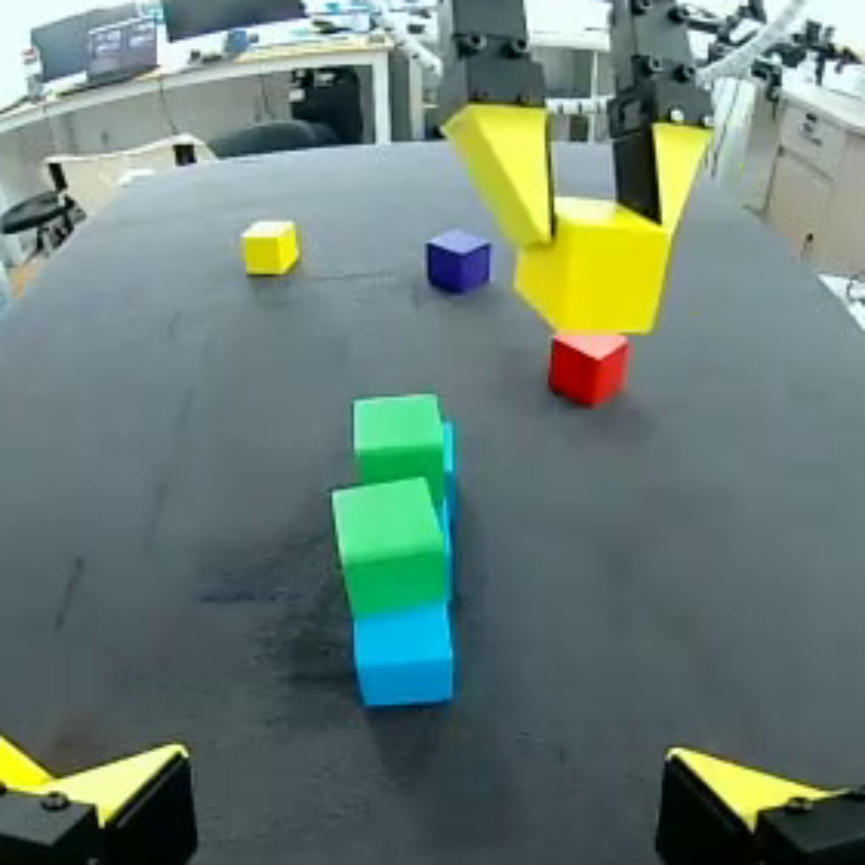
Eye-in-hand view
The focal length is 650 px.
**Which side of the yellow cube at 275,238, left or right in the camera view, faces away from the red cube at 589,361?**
left

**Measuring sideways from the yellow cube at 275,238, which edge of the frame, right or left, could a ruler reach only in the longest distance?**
right

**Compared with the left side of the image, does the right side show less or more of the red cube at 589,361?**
more

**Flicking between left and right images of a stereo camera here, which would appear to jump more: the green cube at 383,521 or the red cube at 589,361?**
the green cube

